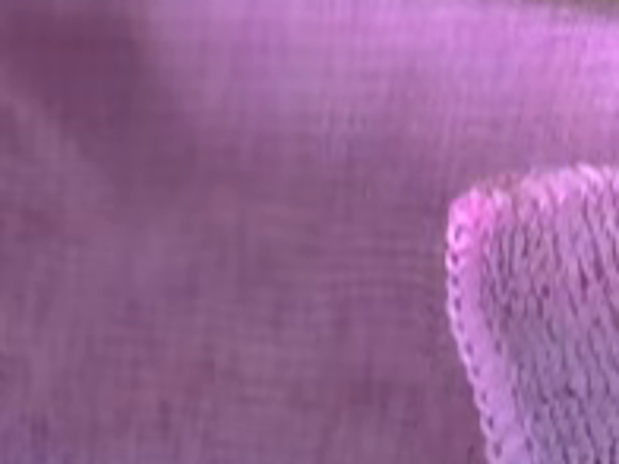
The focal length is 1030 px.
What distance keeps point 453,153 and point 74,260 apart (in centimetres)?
10.6

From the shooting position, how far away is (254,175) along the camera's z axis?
29.8cm

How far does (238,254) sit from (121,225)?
34 mm

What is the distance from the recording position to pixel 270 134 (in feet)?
0.99

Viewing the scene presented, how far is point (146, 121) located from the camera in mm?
309

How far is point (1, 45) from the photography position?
0.32 meters

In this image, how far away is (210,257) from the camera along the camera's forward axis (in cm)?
28.8

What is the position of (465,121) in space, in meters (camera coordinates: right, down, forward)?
(0.045, -0.032, 0.293)

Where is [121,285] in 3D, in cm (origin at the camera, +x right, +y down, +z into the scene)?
(-4.8, 1.4, 28.5)

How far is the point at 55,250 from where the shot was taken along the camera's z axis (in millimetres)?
291

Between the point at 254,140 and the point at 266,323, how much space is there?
0.06 metres

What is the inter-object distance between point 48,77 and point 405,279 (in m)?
0.12

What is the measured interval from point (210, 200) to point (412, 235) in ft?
0.19

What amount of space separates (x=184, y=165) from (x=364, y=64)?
0.193 feet

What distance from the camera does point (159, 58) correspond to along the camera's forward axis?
12.38 inches

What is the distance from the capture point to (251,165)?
0.982ft

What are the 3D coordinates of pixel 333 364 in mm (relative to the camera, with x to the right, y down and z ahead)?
(7, 33, 261)

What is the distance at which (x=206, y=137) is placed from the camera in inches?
11.99
